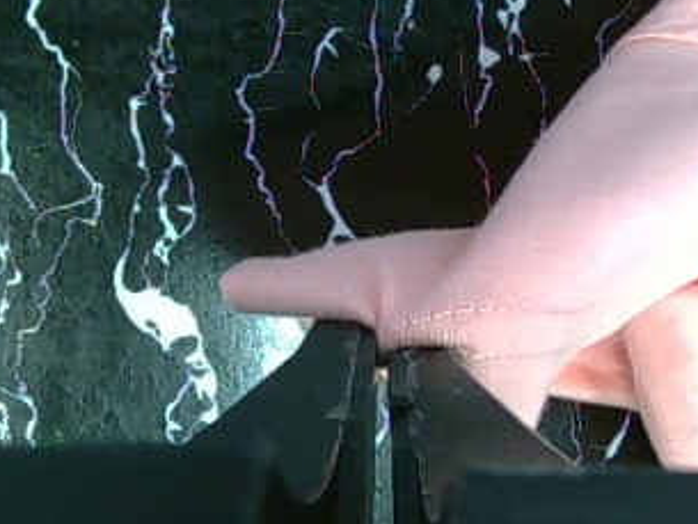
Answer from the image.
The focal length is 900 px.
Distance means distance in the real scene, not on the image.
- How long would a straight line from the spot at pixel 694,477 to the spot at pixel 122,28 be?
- About 267 millimeters.
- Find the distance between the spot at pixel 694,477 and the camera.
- About 34 millimeters.
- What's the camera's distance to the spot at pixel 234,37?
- About 283 millimeters.
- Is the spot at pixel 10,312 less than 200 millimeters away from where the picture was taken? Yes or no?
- No.
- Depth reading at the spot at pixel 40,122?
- About 272 millimeters.
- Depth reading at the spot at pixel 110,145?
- About 278 millimeters.
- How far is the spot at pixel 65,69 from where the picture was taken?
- About 271 millimeters.
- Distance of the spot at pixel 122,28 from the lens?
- About 274 millimeters.
